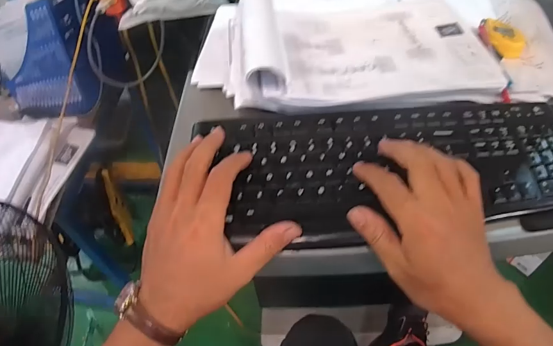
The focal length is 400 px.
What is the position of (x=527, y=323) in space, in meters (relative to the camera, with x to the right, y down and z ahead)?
(0.205, 0.128, 0.262)

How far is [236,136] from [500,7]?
1.686 ft

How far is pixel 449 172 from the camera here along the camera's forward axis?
32.1 cm

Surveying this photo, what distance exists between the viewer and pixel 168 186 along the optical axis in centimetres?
34.9

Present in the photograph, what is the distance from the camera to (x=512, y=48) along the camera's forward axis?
1.582 ft

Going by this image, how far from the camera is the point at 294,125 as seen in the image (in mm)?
411

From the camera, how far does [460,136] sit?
1.276 ft

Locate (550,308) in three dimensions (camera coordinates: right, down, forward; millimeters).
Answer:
(1012, 523, 1152)

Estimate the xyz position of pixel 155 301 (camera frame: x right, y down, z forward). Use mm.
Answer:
(-100, 107, 305)

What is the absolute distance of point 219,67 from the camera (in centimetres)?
48.9

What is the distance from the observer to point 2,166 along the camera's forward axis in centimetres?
75.2

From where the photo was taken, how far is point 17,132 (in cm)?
81.1

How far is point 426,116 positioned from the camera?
0.405 m
